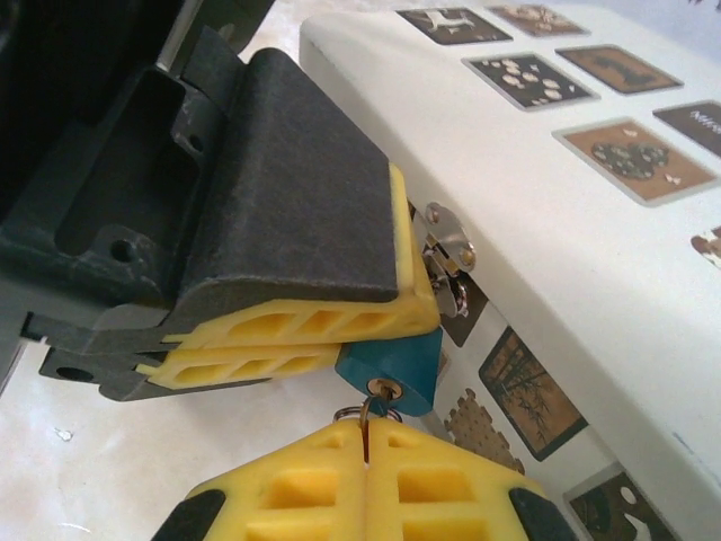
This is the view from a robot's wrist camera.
Operator: How much extra distance from the camera does the surface at x=335, y=51 have compared with the surface at x=65, y=357 in centimeters?
Robot: 9.8 cm.
Operator: Need to know the nearer one: the surface at x=661, y=468 or the surface at x=291, y=47.
Robot: The surface at x=661, y=468.
Operator: Does the surface at x=345, y=120 appear closer to the camera than the surface at x=662, y=133 in this picture? Yes or no?
Robot: Yes.
Operator: The surface at x=310, y=158 and the surface at x=661, y=468: distance in centimeters?
Robot: 8.9 cm.
Operator: Report the depth value at the surface at x=310, y=158. Use centimeters.
Robot: 7.7 cm.
